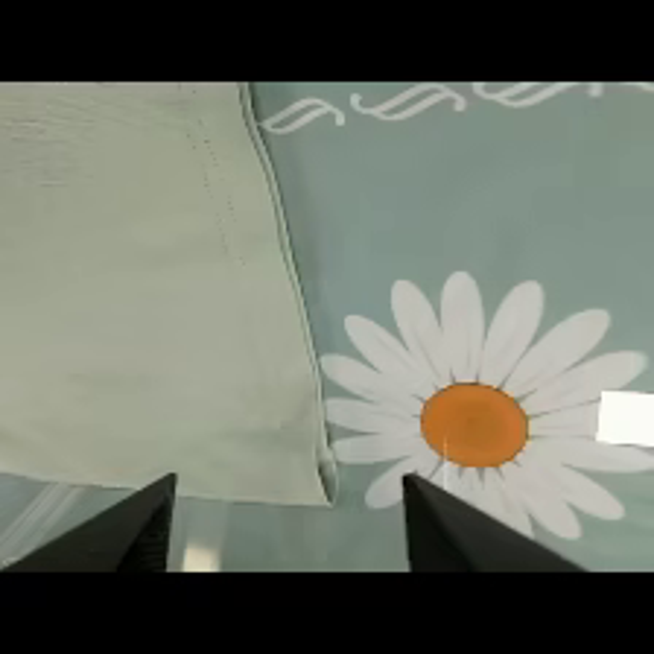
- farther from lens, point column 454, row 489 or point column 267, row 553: point column 267, row 553
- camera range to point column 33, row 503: 37 cm
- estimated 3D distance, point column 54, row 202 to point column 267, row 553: 19 cm
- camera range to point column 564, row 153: 20 cm
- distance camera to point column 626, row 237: 20 cm
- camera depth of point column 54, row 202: 26 cm
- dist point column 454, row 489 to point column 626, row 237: 12 cm
